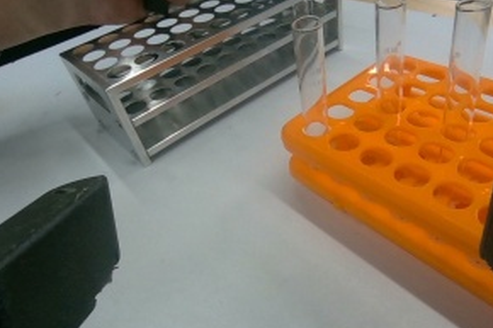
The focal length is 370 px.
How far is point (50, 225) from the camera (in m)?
0.066
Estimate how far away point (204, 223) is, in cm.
25.2
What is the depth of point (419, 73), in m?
0.259
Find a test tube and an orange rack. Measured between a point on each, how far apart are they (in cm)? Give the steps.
Test tube: at (473, 9), depth ≈ 16.5 cm
Orange rack: at (405, 177), depth ≈ 19.7 cm
Gap in the image plane ≈ 7.7 cm
Depth gap = 19.7 - 16.5 = 3.2 cm
Total distance = √(gap in the image plane² + depth gap²) = √(7.7² + 3.2²) = 8.3 cm
